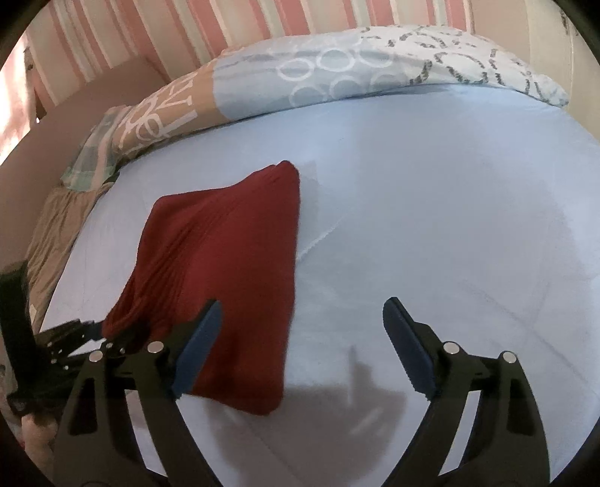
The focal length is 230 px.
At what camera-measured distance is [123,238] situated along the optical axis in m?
0.39

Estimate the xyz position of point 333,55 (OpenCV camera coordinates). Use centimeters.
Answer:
(8.2, -45.5, 43.5)

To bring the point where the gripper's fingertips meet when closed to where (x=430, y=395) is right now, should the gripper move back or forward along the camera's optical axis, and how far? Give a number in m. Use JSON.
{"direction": "back", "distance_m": 0.073}

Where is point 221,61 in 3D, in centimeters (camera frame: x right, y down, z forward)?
(-24.8, -56.8, 54.3)

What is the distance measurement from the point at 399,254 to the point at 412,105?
38.8 cm

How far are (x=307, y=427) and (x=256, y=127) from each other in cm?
57.3

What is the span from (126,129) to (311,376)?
975mm

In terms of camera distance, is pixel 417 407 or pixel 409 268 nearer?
pixel 417 407

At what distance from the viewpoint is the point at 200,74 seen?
54.5 centimetres

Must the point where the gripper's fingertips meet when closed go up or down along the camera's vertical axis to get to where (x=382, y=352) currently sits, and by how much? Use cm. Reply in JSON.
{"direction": "down", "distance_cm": 5.9}

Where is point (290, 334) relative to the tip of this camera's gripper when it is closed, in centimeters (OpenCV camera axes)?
(-1.0, 5.1, 7.5)

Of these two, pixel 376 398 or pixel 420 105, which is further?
pixel 420 105

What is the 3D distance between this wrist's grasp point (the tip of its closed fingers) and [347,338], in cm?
8.7

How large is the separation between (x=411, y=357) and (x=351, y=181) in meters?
0.26

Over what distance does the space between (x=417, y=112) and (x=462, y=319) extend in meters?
0.41

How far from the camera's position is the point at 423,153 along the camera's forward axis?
0.995ft

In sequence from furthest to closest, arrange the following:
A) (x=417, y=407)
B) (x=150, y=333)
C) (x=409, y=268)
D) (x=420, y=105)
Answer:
1. (x=420, y=105)
2. (x=409, y=268)
3. (x=150, y=333)
4. (x=417, y=407)

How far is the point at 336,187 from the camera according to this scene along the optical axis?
12.00 inches

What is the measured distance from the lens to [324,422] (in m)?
0.14

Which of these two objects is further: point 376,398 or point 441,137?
point 441,137

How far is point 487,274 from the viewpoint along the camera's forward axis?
0.18 m

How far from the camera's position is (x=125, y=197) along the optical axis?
52.5cm

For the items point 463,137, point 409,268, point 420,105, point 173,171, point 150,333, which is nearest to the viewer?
point 150,333

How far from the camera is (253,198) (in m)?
0.24

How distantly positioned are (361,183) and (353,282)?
0.471 ft

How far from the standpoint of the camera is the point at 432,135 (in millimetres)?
327

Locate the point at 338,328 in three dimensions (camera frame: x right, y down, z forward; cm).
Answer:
(3.5, 7.9, 19.6)
